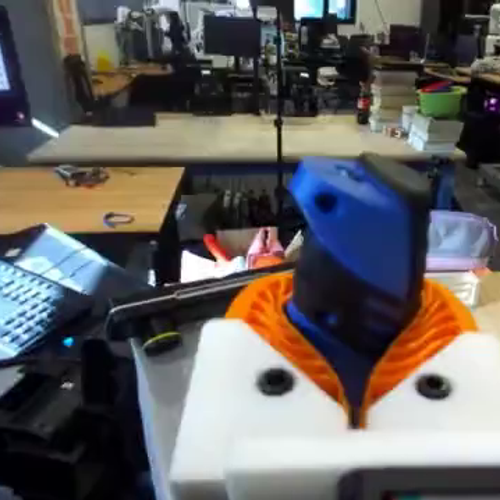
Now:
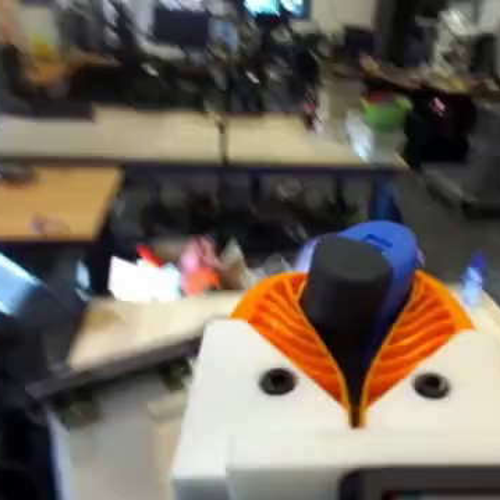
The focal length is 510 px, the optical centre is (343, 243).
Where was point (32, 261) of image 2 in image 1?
[102, 253]
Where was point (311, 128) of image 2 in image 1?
[365, 126]
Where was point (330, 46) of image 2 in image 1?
[376, 46]
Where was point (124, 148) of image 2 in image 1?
[184, 149]
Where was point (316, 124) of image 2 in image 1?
[371, 122]
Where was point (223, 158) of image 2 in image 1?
[279, 156]
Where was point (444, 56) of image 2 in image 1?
[495, 46]
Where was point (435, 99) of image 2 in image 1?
[489, 94]
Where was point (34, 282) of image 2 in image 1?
[107, 264]
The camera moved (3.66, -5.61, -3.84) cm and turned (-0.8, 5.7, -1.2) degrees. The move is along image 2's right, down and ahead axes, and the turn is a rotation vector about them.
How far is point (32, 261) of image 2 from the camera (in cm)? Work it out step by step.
In image 1: (102, 253)
Lens distortion: small
Corrected for the turn = (102, 253) rotated by (0.8, -5.7, 1.2) degrees = (37, 240)
Disparity in y = 240 − 261 = -21 px
Pixels from centre = 240 − 243 = -3 px
Depth = (focal length × move down − pixels from centre × move ahead) / disparity = (510 × (-5.61) − (-3) × (-3.84)) / (-21) = (-2861.1 − 11.52) / (-21) = -2872.62 / (-21) = 136.8 cm
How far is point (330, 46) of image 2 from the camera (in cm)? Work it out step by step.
In image 1: (376, 46)
Lens distortion: small
Corrected for the turn = (376, 46) rotated by (0.8, -5.7, 1.2) degrees = (329, 38)
Disparity in y = 38 − 46 = -8 px, too small to triangulate
Depth by eye ≈ 537.0 cm
